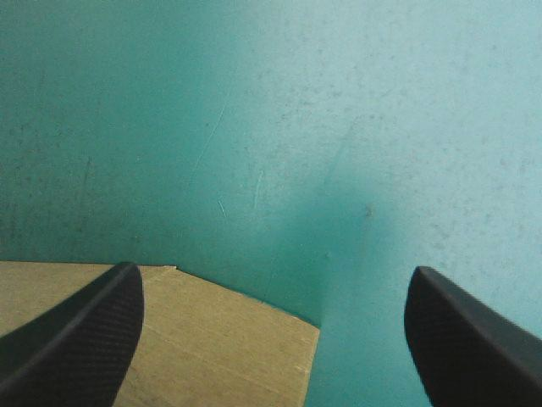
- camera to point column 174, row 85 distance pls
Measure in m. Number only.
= 0.286
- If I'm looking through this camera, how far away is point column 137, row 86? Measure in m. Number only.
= 0.291
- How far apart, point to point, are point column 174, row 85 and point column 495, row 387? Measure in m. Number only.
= 0.256
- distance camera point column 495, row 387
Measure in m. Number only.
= 0.078
